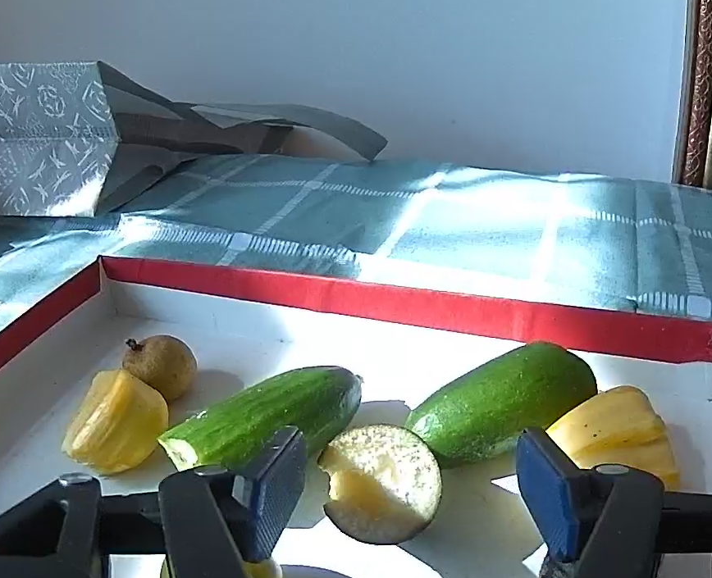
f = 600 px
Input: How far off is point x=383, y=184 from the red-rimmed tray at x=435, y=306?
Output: 214mm.
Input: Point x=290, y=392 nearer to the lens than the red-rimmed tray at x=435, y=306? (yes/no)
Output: Yes.
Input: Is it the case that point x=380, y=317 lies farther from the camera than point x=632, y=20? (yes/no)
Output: No.
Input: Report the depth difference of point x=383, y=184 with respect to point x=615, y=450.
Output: 277mm.
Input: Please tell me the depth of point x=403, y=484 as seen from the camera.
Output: 160mm.
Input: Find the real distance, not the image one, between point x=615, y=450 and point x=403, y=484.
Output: 70mm.
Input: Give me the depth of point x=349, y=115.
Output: 652mm.
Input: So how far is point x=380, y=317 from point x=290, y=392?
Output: 72mm.
